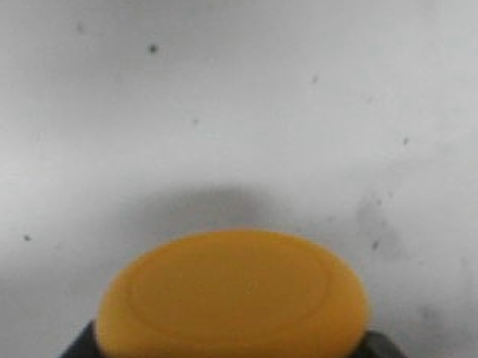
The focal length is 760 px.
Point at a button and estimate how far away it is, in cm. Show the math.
Location: (229, 322)
Edges: (104, 294), (358, 345)
Span in the image = √((358 - 104)² + (345 - 294)²) = 259 px
Actual span ≈ 3.7 cm
Distance = focal length · actual span / span in the image = 760 · 3.7 / 259 = 10.9 cm
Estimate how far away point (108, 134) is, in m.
0.152
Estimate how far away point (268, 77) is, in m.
0.154
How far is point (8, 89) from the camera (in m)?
0.148
